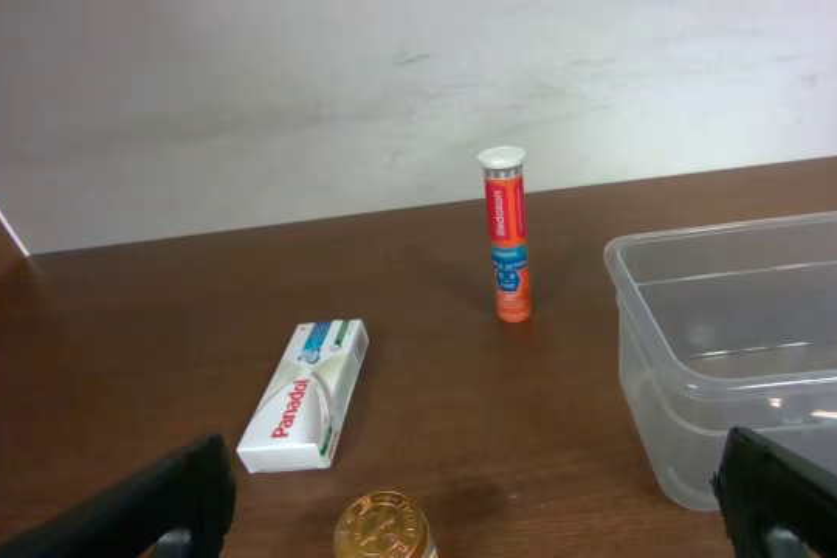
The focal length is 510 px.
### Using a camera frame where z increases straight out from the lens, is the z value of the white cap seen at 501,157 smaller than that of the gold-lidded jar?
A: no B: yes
A

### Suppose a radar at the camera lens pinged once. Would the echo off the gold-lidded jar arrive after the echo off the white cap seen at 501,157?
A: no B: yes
A

